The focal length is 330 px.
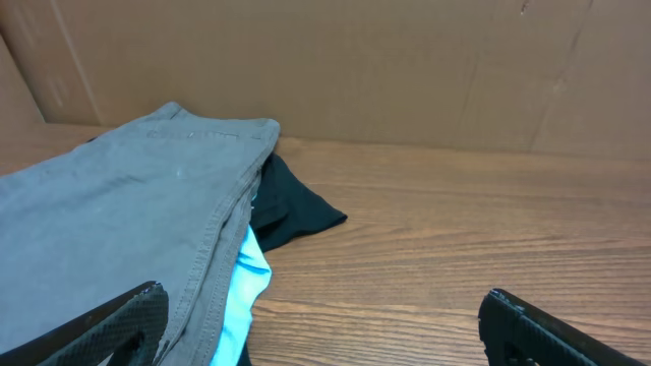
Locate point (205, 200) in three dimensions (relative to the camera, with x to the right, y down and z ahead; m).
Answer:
(-0.121, 0.017, 0.332)

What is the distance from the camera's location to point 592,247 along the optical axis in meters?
0.388

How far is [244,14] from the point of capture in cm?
50.6

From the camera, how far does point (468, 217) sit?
42.8 cm

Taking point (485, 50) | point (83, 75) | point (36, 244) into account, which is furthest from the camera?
point (83, 75)

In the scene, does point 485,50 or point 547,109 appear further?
point 547,109

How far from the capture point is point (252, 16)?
50.7 centimetres

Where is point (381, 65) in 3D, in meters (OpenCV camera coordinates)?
(0.091, -0.195, 0.543)

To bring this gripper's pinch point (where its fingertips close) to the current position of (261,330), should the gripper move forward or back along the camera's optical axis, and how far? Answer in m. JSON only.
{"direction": "forward", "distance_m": 0.176}

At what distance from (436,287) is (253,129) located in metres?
0.359

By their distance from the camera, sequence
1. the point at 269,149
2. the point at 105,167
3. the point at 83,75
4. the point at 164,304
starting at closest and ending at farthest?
the point at 164,304 < the point at 105,167 < the point at 269,149 < the point at 83,75

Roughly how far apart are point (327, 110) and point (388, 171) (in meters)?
0.161

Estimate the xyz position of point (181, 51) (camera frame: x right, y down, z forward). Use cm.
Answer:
(-23.9, -21.9, 54.1)

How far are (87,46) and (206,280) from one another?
19.89 inches

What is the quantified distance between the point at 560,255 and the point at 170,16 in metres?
0.630

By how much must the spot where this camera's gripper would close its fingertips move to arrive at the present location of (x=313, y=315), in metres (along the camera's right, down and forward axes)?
(-0.010, 0.081, 0.191)

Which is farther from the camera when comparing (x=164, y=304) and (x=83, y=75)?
(x=83, y=75)

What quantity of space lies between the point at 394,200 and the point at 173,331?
0.311 metres

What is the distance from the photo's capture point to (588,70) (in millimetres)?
536

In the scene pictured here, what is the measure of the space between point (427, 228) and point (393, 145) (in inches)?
9.73

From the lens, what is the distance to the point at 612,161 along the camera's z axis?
0.608 m

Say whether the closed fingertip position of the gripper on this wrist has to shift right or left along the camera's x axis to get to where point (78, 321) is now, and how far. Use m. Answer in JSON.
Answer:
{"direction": "left", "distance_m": 0.050}

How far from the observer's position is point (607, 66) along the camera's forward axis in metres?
0.532

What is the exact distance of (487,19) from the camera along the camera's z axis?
1.635 feet

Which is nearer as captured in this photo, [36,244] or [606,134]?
[36,244]

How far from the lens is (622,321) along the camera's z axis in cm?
29.7

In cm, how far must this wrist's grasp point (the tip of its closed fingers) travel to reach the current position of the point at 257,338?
20.0
